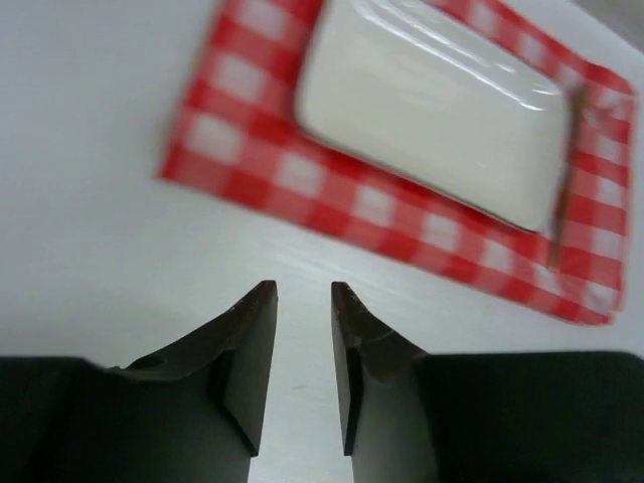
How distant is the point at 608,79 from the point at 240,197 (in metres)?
0.43

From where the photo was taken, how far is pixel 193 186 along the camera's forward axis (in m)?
0.28

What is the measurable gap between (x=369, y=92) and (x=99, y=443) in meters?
0.32

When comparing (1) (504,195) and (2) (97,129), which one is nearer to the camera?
(2) (97,129)

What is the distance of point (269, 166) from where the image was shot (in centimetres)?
28.3

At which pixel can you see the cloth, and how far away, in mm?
[242,151], 276 mm

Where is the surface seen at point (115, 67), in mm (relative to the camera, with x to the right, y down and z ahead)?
(-148, -127, 275)

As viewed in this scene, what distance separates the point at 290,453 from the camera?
289 mm

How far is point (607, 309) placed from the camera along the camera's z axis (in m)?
0.38

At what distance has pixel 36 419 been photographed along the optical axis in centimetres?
3.0

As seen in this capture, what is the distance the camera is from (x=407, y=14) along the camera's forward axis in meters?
0.33

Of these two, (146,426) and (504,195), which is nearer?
(146,426)

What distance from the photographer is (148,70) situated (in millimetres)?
282

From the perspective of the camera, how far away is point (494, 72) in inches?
14.26

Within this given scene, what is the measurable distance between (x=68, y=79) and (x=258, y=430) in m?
0.27

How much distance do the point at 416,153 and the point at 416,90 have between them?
0.06 m

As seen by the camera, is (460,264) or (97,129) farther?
(460,264)

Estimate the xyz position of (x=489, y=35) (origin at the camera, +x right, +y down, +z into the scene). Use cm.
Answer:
(16.4, -21.0, 38.8)
